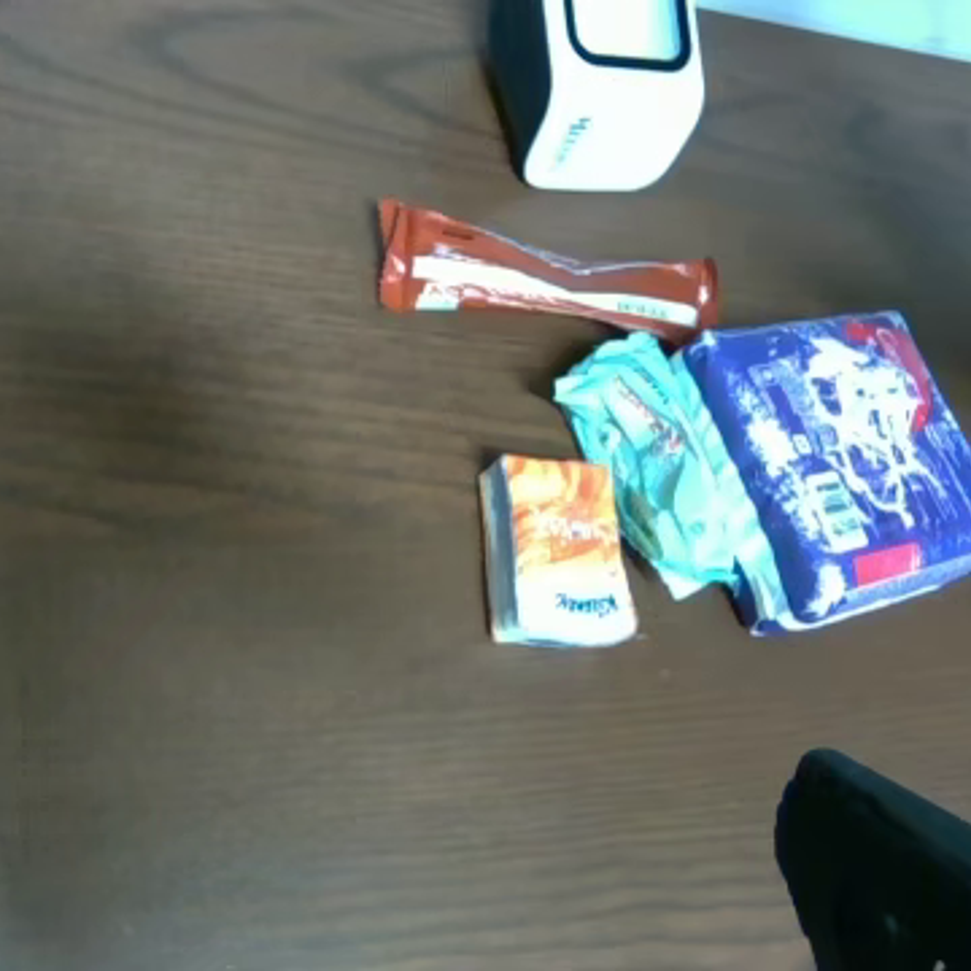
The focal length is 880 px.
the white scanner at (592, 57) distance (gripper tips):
40.1 centimeters
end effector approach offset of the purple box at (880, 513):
24.6 centimeters
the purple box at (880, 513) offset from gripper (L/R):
Right 21.2 centimeters
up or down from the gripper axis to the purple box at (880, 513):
Down
